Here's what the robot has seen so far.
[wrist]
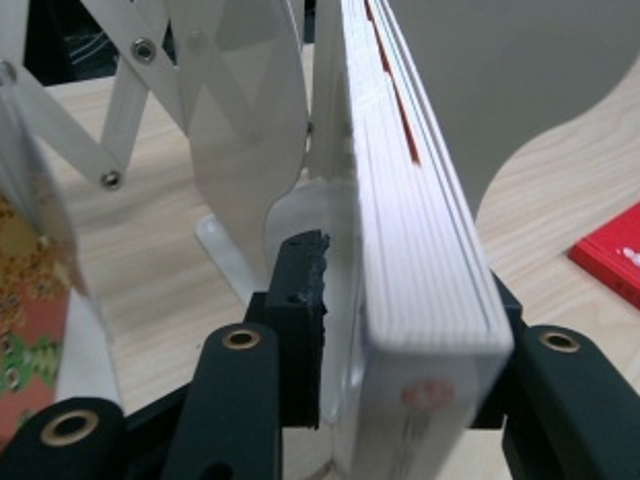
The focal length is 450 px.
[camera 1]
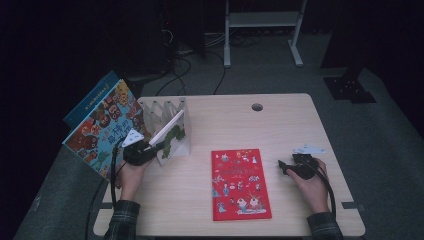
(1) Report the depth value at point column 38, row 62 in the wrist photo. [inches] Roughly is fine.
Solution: 54 inches
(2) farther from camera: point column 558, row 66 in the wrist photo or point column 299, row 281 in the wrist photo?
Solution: point column 558, row 66 in the wrist photo
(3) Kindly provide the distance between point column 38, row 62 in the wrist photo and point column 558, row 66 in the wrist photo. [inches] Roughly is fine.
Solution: 64 inches
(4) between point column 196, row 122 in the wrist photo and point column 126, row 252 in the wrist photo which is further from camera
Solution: point column 126, row 252 in the wrist photo
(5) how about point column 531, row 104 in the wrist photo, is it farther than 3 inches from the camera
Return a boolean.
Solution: true
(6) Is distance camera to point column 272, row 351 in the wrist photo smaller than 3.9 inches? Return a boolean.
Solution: true
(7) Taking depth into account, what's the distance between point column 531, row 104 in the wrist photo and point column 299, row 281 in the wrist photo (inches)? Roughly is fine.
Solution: 4 inches
